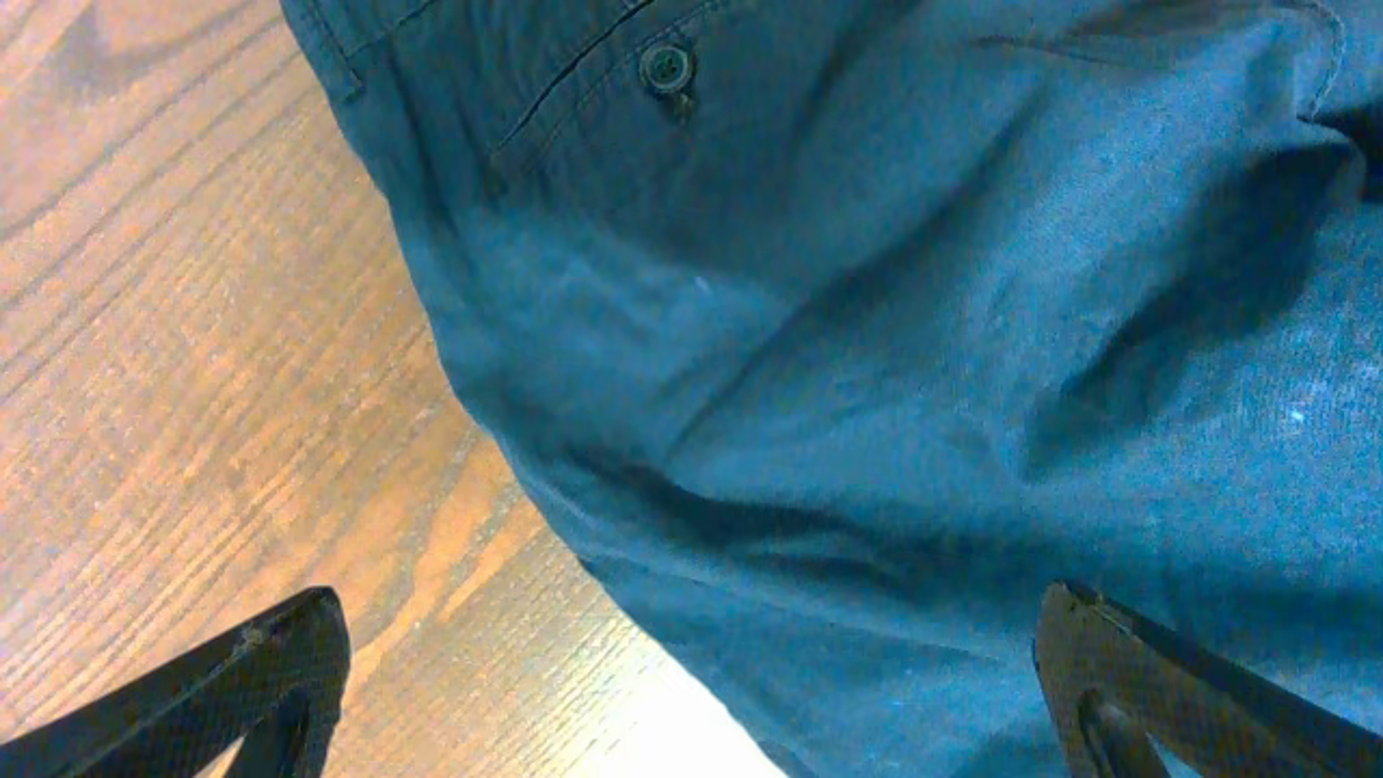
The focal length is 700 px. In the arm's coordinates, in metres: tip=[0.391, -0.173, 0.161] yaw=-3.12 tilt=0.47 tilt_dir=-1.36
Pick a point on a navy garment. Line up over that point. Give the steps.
Navy garment: pixel (900, 277)
Where the gripper would land: (722, 514)
Offset right in the image ≈ 0.047 m
Offset up in the image ≈ 0.066 m
Image right, in the arm's axes = (cos(yaw), sin(yaw)) = (cos(-3.12), sin(-3.12)) = (-1.000, -0.022)
Image up, in the arm's axes = (-sin(yaw), cos(yaw)) = (0.022, -1.000)
Move = offset right · image right + offset up · image up = 0.047 · (-1.000, -0.022) + 0.066 · (0.022, -1.000) = (-0.046, -0.067) m
Target = tip + move = (0.391, -0.173) + (-0.046, -0.067) = (0.345, -0.240) m
Length of the move = √((-0.046)² + (-0.067)²) = 0.081 m
Lined up already (within 0.02 m)? 0.081 ≥ 0.02, so no
